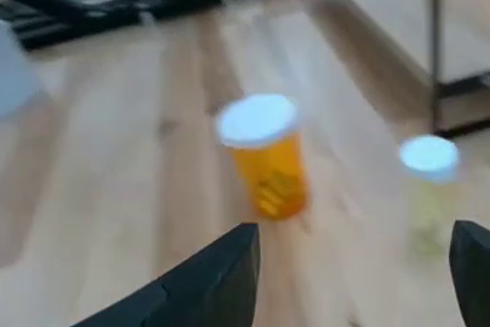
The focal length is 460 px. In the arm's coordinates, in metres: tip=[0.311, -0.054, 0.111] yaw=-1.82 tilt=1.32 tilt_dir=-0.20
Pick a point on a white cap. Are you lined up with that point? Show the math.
White cap: pixel (257, 119)
Where the gripper would land, going straight down: below the image
Gap right in the image: about -0.050 m
Gap up in the image: about 0.146 m
Image right, in the arm's axes = (cos(yaw), sin(yaw)) = (cos(-1.82), sin(-1.82)) = (-0.247, -0.969)
Image up, in the arm's axes = (-sin(yaw), cos(yaw)) = (0.969, -0.247)
Move = gap right * image right + gap up * image up = -0.050 * (-0.247, -0.969) + 0.146 * (0.969, -0.247) = (0.154, 0.012) m
New position = tip + move = (0.311, -0.054) + (0.154, 0.012) = (0.465, -0.042) m
Length of the move = sqrt(0.154^2 + 0.012^2) = 0.154 m
Lined up (within 0.02 m)? 0.154 >= 0.02, so no
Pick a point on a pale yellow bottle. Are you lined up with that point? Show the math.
Pale yellow bottle: pixel (429, 153)
Where the gripper would land, going straight down: below the image
Gap right in the image: about 0.037 m
Gap up in the image: about 0.102 m
Image right, in the arm's axes = (cos(yaw), sin(yaw)) = (cos(-1.82), sin(-1.82)) = (-0.247, -0.969)
Image up, in the arm's axes = (-sin(yaw), cos(yaw)) = (0.969, -0.247)
Move = gap right * image right + gap up * image up = 0.037 * (-0.247, -0.969) + 0.102 * (0.969, -0.247) = (0.090, -0.061) m
New position = tip + move = (0.311, -0.054) + (0.090, -0.061) = (0.401, -0.115) m
Length of the move = sqrt(0.090^2 + (-0.061)^2) = 0.109 m
Lined up (within 0.02 m)? 0.109 >= 0.02, so no
